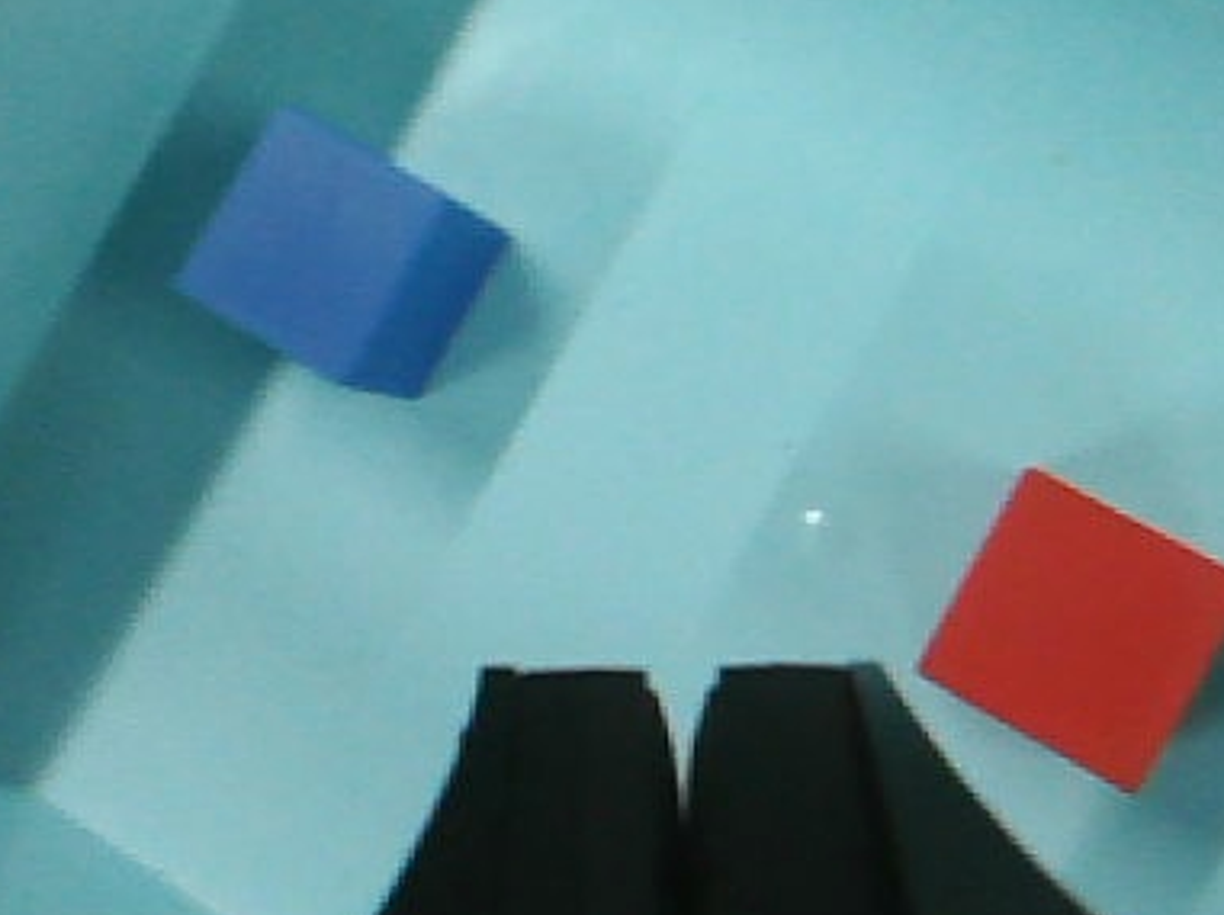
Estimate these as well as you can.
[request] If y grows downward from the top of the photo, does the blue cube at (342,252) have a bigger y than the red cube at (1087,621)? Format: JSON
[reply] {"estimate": "no"}
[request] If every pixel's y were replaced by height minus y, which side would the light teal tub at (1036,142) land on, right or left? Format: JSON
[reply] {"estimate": "right"}
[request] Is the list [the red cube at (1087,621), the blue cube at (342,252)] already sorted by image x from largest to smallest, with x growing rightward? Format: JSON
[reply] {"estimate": "yes"}
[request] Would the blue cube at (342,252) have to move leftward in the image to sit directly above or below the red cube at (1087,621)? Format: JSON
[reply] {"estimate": "no"}
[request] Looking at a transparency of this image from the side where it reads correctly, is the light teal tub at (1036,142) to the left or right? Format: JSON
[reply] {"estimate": "right"}
